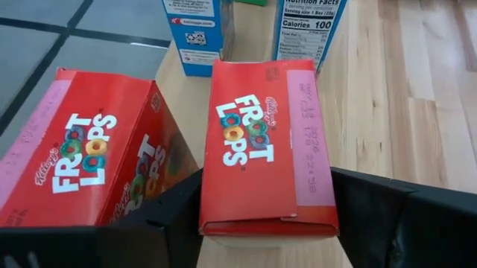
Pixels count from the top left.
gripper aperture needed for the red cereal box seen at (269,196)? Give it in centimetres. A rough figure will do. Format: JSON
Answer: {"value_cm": 4}
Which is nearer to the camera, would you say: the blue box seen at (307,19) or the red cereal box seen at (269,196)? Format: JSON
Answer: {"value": "red cereal box"}
